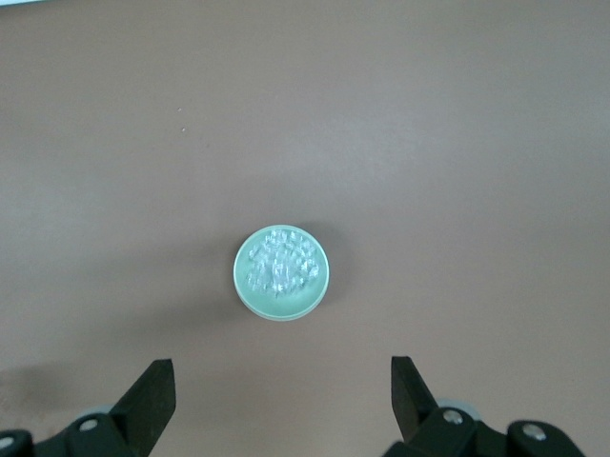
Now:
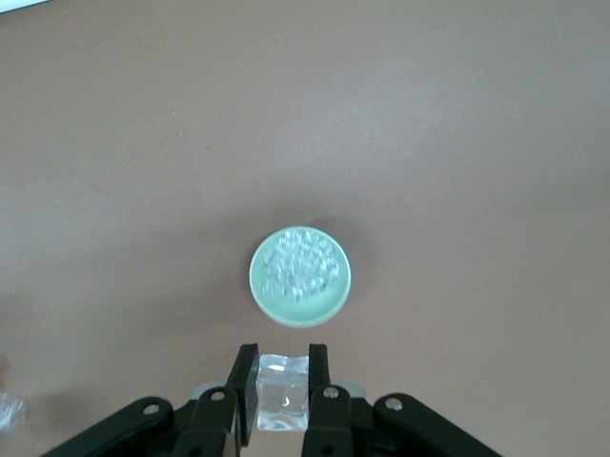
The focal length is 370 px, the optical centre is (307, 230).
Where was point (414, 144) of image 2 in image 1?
[398, 161]
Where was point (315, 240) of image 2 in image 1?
[299, 240]
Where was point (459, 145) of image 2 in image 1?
[440, 166]
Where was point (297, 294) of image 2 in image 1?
[277, 290]
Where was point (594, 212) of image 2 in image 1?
[556, 240]
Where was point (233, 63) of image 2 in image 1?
[241, 70]
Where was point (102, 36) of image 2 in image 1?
[122, 33]
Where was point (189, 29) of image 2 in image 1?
[203, 35]
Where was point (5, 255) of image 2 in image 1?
[1, 227]
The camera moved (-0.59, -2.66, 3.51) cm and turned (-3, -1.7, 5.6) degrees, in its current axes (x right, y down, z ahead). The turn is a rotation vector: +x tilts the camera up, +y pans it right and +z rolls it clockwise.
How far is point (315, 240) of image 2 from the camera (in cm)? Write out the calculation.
Same point in image 1: (299, 240)
Lens distortion: small
With the camera's turn undone = (299, 240) rotated by (3, 1.7, -5.6) degrees = (310, 221)
Disparity in y = 221 − 240 = -19 px
Pixels from centre = 221 − 230 = -9 px
Depth = (focal length × move down − pixels from centre × move ahead) ÷ disparity = (370 × (-2.66) − (-9) × 3.51) ÷ (-19) = (-984.2 − (-31.59)) ÷ (-19) = -952.61 ÷ (-19) = 50.1 cm
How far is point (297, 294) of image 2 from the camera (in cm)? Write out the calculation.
Same point in image 1: (277, 290)
Lens distortion: small
With the camera's turn undone = (277, 290) rotated by (3, 1.7, -5.6) degrees = (293, 272)
Disparity in y = 272 − 294 = -22 px
Pixels from centre = 272 − 230 = 42 px
Depth = (focal length × move down − pixels from centre × move ahead) ÷ disparity = (370 × (-2.66) − 42 × 3.51) ÷ (-22) = (-984.2 − 147.42) ÷ (-22) = -1131.62 ÷ (-22) = 51.4 cm
